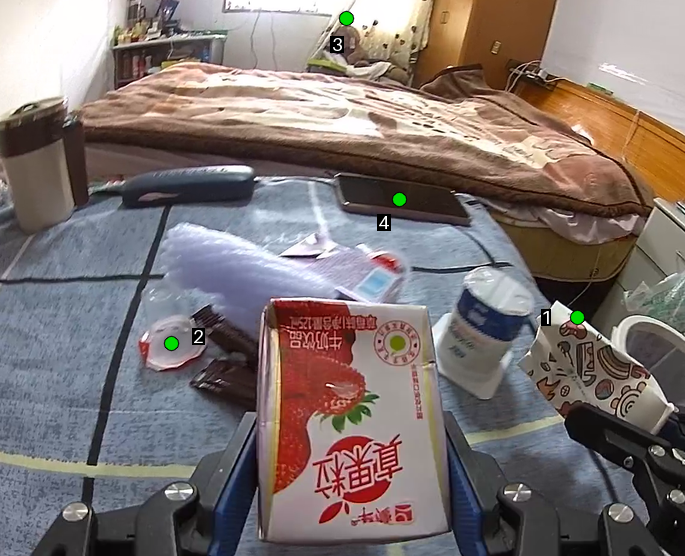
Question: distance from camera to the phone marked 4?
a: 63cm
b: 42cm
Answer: b

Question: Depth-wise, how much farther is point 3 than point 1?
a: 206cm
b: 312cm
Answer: a

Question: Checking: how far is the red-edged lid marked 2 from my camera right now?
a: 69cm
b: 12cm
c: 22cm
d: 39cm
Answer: c

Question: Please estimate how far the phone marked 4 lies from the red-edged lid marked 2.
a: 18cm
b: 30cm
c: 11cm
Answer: b

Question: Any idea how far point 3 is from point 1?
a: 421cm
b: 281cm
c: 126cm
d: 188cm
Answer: b

